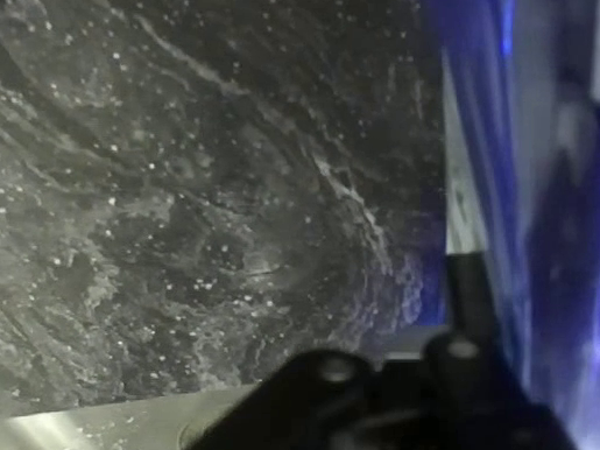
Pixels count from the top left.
Prompt: Estimate how far from the lens the spot at pixel [368, 413] is. Give it in cm. No need to be exact.
Response: 12 centimeters from the camera.

Prompt: Checking: how far is the spot at pixel [255, 63] from my camera right now (cm)? No need to be exact.
Response: Approximately 22 centimeters.

Prompt: How far does the spot at pixel [487, 317] lie from the point of view of this shot (cm)? No need to be exact.
Response: That's 14 centimeters.

